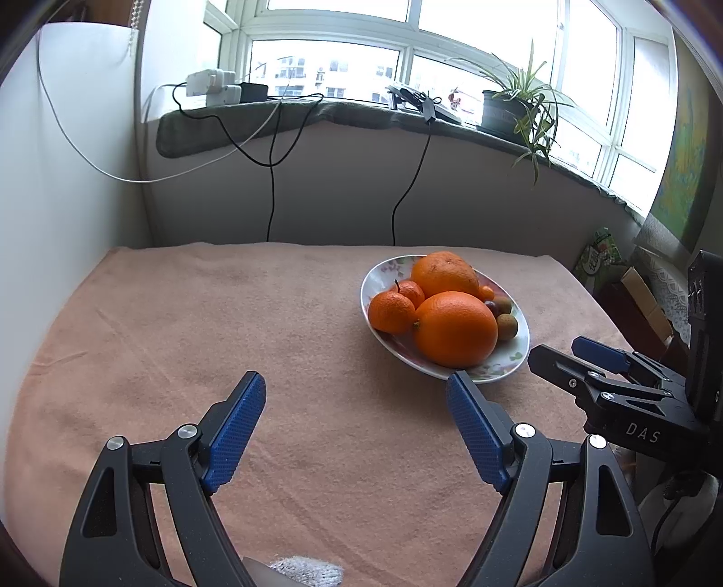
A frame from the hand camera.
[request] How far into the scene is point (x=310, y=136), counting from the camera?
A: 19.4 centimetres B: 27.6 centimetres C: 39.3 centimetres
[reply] C
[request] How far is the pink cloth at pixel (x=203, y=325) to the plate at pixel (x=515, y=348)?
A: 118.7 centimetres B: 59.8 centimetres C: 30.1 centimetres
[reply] C
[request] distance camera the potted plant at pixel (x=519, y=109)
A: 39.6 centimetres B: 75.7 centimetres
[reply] A
